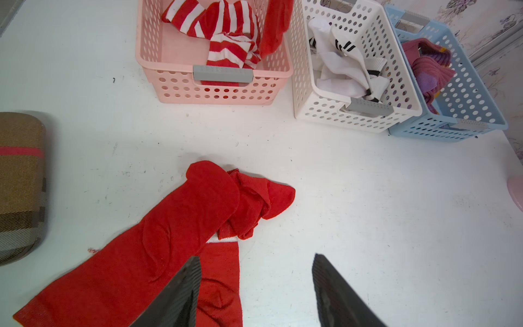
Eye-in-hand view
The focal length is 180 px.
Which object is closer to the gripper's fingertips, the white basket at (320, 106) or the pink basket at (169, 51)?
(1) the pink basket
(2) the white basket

(2) the white basket

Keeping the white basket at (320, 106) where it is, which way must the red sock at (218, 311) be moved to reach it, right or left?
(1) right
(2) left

(1) right

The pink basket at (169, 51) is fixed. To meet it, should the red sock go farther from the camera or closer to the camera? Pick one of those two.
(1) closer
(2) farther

(2) farther

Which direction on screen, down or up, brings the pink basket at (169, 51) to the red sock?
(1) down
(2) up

(1) down

